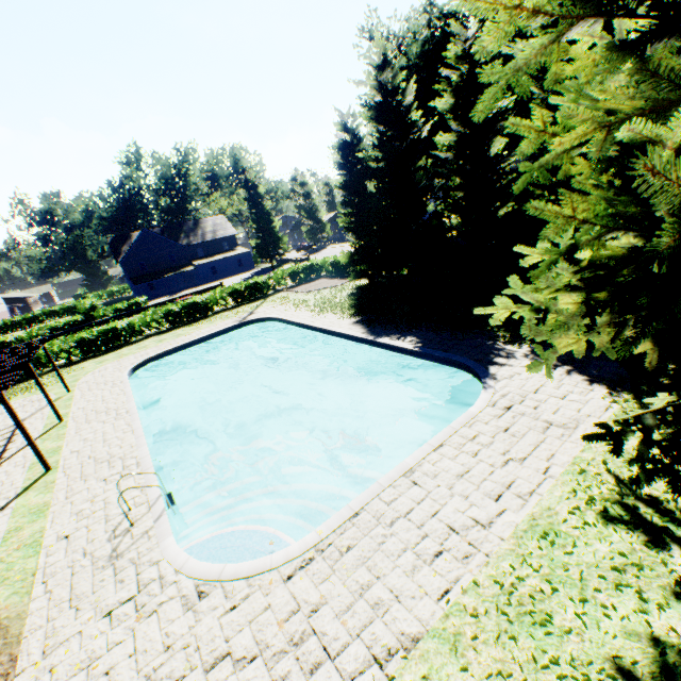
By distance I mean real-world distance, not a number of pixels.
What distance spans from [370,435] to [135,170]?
8575 cm

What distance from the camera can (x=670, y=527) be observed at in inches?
210

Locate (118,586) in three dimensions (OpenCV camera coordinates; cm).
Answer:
(-433, 480, 664)

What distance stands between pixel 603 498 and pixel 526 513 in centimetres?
133

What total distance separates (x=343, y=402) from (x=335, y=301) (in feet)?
34.7

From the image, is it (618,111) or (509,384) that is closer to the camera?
(618,111)

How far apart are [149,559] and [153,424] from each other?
1403cm

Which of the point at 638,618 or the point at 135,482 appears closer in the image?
the point at 638,618

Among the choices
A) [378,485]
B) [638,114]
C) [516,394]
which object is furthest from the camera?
[516,394]

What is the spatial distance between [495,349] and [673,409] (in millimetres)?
7546

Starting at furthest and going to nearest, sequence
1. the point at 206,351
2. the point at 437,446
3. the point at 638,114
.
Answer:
the point at 206,351 → the point at 437,446 → the point at 638,114

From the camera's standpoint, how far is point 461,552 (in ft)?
18.7

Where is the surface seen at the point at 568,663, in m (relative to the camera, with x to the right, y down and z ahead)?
(2.78, 3.93, 4.14)

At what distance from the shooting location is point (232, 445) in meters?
14.8

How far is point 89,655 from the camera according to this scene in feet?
18.2

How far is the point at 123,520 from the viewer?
328 inches

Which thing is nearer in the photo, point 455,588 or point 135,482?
point 455,588

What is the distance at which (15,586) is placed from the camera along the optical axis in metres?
7.28

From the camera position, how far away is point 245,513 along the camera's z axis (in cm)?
874

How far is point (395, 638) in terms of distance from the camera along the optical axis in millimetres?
4801

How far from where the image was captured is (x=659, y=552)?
504cm

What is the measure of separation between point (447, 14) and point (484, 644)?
44113mm

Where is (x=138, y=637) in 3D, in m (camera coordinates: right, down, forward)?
(-3.34, 4.93, 5.64)
